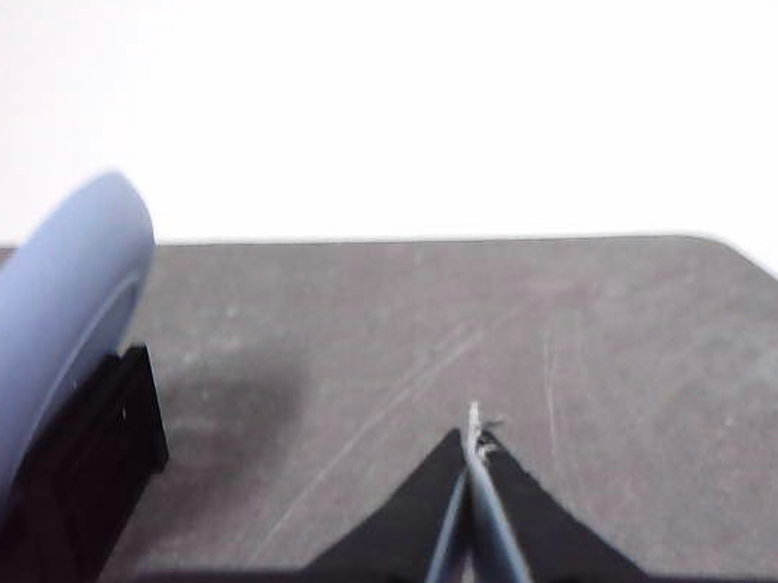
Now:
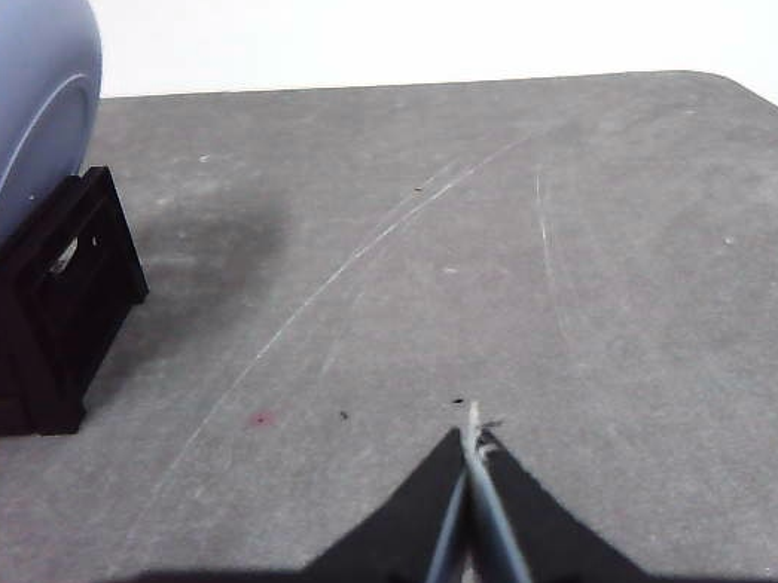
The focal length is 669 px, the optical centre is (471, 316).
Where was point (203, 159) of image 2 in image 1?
[229, 314]
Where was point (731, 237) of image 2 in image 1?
[730, 418]
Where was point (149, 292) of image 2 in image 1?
[170, 459]
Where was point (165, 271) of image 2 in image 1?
[187, 437]
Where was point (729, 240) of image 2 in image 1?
[729, 422]
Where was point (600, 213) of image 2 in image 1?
[604, 386]
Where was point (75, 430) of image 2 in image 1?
out of view
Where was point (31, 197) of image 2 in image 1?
[76, 382]
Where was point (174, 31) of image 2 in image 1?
[214, 188]
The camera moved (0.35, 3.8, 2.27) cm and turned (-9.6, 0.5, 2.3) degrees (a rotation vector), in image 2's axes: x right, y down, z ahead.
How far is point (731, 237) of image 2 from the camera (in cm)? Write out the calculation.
Match in image 1: (730, 418)
Lens distortion: small
With the camera's turn undone = (730, 418) rotated by (9.6, -0.5, -2.3) degrees = (722, 295)
Shift in y = 295 − 237 = 58 px
Pixels from centre = 295 − 316 = -21 px
Depth = (focal length × move down − pixels from centre × move ahead) / shift = (669 × 3.8 − (-21) × 2.27) / 58 = (2542.2 − (-47.67)) / 58 = 2589.87 / 58 = 44.7 cm
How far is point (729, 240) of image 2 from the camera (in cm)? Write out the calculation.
Match in image 1: (729, 422)
Lens distortion: small
With the camera's turn undone = (729, 422) rotated by (9.6, -0.5, -2.3) degrees = (721, 299)
Shift in y = 299 − 240 = 59 px
Pixels from centre = 299 − 316 = -17 px
Depth = (focal length × move down − pixels from centre × move ahead) / shift = (669 × 3.8 − (-17) × 2.27) / 59 = (2542.2 − (-38.59)) / 59 = 2580.79 / 59 = 43.7 cm
